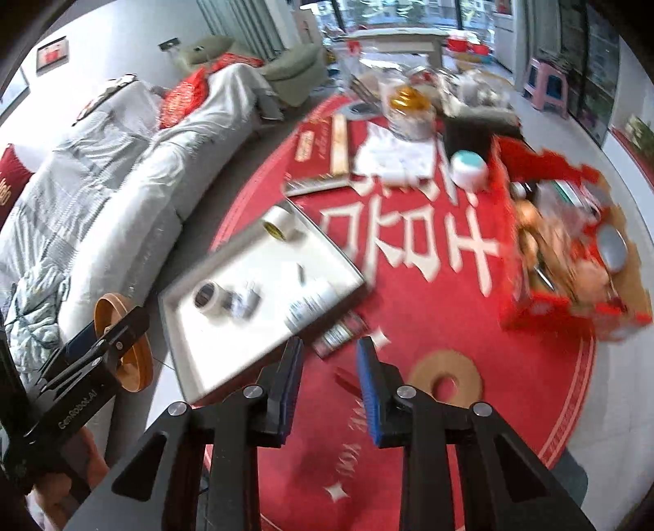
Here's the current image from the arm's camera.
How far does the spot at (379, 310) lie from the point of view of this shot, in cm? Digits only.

30.4

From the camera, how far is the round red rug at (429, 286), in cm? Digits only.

30.2

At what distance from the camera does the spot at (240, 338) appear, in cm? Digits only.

32.6

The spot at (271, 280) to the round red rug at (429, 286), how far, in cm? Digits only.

22.0

